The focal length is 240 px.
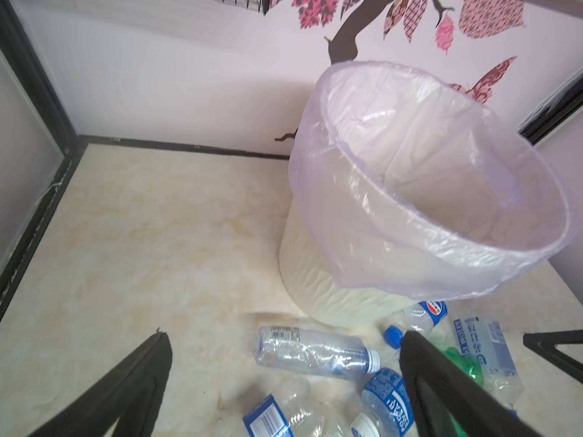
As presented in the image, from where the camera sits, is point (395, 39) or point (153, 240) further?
point (395, 39)

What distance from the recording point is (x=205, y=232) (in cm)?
46.1

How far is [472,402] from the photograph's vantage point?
65 mm

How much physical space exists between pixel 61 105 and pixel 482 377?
865 mm

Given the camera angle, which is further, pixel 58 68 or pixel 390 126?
pixel 58 68

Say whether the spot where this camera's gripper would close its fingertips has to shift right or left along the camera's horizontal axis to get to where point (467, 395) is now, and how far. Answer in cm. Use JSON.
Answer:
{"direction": "right", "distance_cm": 5.0}

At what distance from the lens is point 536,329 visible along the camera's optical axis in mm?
528

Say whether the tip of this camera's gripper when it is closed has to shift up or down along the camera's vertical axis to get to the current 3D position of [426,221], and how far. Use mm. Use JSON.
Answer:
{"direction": "up", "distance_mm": 45}

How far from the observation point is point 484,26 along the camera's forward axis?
501mm

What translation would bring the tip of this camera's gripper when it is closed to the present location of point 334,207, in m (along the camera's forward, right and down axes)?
(0.119, 0.041, -0.057)

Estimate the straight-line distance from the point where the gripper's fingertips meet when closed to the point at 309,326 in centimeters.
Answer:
34.5

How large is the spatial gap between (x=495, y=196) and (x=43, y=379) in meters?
0.604

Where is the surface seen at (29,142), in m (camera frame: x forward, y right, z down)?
(0.429, -0.485, -0.132)

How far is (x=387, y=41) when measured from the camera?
19.36 inches

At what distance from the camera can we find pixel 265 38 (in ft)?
1.457

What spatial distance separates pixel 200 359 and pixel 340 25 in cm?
58.4

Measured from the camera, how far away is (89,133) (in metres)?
0.526

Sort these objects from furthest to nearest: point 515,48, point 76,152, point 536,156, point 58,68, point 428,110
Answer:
point 515,48 > point 76,152 > point 58,68 > point 428,110 > point 536,156

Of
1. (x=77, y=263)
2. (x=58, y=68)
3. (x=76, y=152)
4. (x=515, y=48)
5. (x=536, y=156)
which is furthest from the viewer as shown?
(x=515, y=48)

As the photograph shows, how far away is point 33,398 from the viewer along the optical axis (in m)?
0.290

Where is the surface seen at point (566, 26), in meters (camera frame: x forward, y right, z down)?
(0.524, 0.585, -0.384)

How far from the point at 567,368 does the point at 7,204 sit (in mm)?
846

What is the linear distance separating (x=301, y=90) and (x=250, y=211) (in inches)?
10.99

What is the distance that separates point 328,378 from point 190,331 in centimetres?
22.1

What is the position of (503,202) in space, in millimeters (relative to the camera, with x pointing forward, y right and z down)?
(304, 256, -19)

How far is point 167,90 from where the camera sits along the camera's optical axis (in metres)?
0.484
